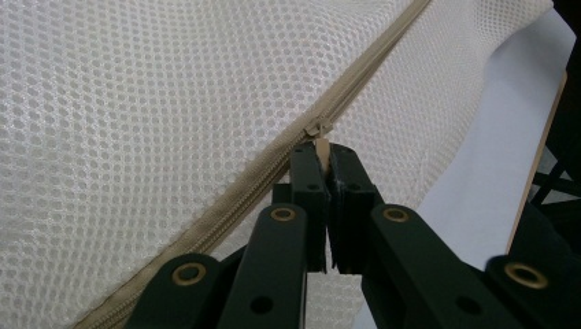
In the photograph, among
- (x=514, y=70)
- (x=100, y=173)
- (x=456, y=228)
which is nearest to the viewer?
(x=100, y=173)

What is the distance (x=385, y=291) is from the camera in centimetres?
6.9

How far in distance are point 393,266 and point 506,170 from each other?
0.732 feet

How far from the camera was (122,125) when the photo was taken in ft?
0.384

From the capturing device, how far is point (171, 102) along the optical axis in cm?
13.1

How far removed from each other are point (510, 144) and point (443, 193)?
0.317ft

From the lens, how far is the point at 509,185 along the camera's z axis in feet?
0.737

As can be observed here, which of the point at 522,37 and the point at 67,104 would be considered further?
the point at 522,37

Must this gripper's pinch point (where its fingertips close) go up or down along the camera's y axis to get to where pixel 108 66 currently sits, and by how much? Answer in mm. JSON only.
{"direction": "up", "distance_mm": 46}

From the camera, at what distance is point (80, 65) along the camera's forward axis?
0.129 meters

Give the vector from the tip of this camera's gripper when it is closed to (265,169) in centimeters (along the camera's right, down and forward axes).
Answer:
(-2.0, 0.0, 0.6)

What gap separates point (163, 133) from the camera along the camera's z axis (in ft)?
0.407

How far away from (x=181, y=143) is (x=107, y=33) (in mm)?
67

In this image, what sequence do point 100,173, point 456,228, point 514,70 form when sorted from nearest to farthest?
1. point 100,173
2. point 456,228
3. point 514,70

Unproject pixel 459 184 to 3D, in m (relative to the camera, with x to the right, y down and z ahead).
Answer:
(0.116, 0.013, 0.204)

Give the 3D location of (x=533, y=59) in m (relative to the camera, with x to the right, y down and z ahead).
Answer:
(0.241, -0.104, 0.293)

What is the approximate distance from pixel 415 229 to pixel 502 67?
0.276 meters

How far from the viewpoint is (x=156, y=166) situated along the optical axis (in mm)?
117

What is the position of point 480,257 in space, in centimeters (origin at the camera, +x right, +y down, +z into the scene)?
(12.4, 6.0, 19.3)

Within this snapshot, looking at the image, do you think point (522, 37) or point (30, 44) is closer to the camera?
point (30, 44)

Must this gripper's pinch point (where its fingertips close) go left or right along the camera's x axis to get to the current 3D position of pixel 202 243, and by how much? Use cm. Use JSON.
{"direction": "left", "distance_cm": 4.2}

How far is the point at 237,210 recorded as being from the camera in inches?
4.54

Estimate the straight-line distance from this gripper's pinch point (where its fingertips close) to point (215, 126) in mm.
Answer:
48

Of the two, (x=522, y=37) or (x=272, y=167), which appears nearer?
(x=272, y=167)

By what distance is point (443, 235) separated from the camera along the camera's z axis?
0.610ft

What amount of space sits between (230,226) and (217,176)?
0.020 metres

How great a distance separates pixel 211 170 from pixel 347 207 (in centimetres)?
6.0
